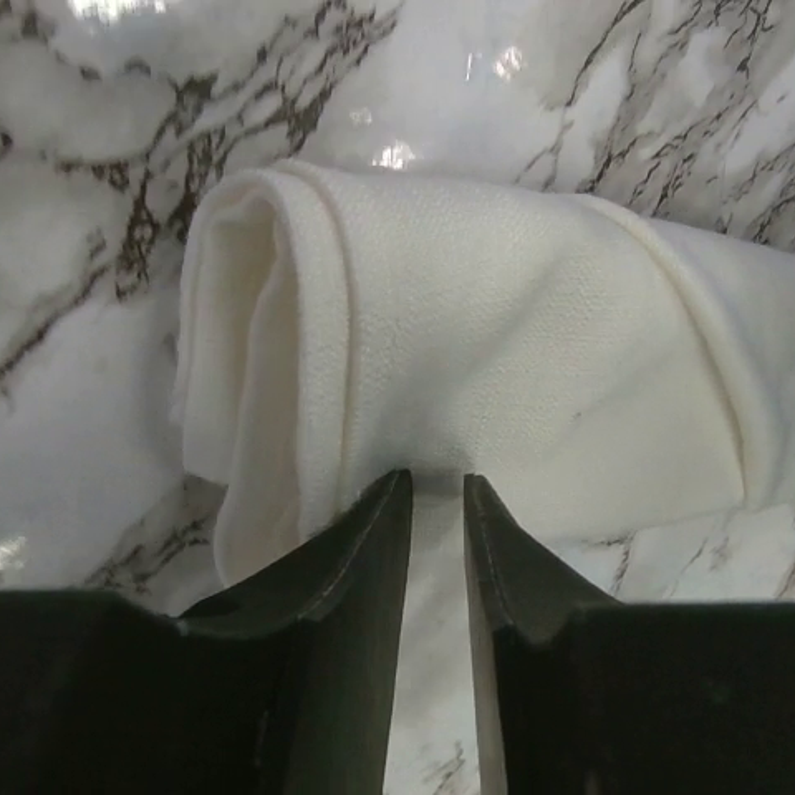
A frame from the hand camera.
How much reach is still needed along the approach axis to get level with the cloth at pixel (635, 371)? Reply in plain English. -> 0.027 m along the approach axis.
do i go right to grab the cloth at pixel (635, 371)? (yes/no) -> Yes.
